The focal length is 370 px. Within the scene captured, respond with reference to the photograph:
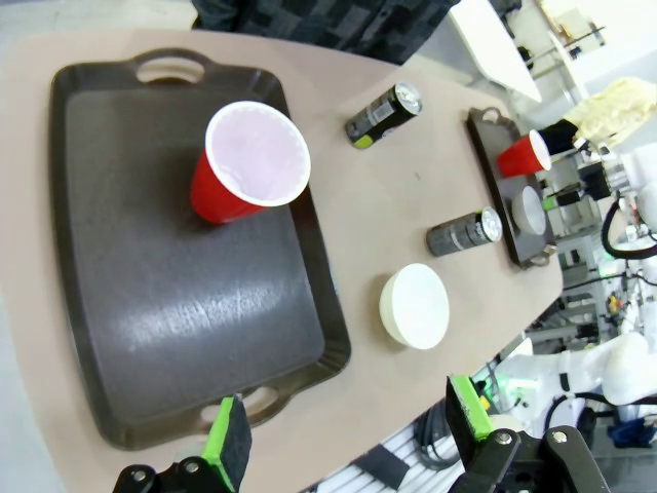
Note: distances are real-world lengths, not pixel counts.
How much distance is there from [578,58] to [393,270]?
5.214 meters

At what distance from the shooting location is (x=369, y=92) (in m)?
0.608

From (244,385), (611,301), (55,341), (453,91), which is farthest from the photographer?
(611,301)

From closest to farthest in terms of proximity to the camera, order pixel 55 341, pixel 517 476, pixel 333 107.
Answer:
pixel 517 476 → pixel 55 341 → pixel 333 107

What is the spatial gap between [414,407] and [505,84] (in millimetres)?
1191

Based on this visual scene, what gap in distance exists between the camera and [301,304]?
1.430 feet

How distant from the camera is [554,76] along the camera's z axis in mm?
3586

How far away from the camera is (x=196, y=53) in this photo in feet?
1.325

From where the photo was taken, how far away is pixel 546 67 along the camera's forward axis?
11.992 feet

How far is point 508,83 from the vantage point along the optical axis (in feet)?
3.870

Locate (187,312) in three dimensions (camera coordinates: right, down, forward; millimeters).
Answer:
(-134, 58, 356)

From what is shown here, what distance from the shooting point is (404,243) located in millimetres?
575

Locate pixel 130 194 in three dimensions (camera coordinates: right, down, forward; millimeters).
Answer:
(-192, -61, 341)

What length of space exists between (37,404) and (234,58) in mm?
476

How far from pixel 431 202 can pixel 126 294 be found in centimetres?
51.1

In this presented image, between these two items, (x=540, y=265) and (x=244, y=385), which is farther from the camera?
(x=540, y=265)

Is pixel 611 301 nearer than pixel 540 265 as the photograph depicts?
No

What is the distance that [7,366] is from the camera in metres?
0.233

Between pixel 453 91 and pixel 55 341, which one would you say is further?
pixel 453 91

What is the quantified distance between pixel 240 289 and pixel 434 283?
279mm

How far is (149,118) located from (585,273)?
8.555ft

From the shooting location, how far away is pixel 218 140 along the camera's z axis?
0.334 m

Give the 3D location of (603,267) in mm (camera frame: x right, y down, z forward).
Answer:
(1900, 87, 2002)
